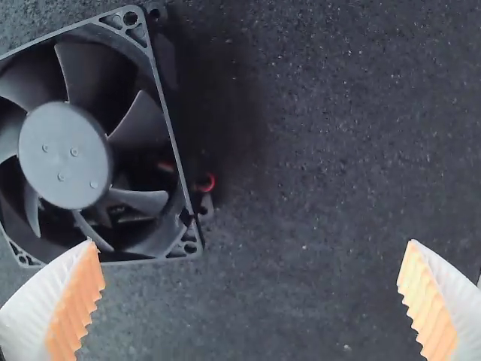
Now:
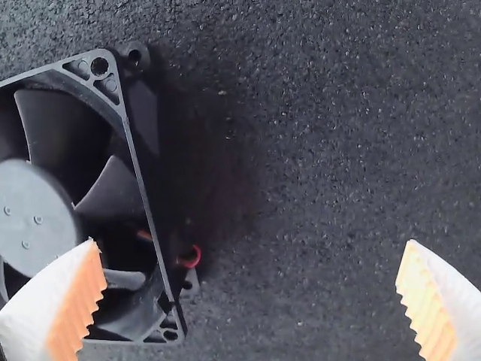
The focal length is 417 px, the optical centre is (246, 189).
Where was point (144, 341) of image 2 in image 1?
[167, 256]
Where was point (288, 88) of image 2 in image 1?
[283, 35]
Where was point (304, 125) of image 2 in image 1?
[297, 65]
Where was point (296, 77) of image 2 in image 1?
[289, 27]
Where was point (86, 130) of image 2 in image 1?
[117, 73]
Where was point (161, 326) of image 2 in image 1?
[182, 239]
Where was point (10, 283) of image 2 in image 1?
[43, 218]
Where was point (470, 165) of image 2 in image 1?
[445, 99]
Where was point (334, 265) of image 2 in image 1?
[331, 189]
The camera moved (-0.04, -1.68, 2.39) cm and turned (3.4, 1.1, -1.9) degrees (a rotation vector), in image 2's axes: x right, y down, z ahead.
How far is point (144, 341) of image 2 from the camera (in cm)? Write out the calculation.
Match in image 1: (167, 256)
Lens distortion: too large to triangulate
Depth by eye ≈ 12.5 cm
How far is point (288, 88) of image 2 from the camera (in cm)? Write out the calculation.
Match in image 1: (283, 35)
Lens distortion: too large to triangulate
Depth by eye ≈ 12.3 cm
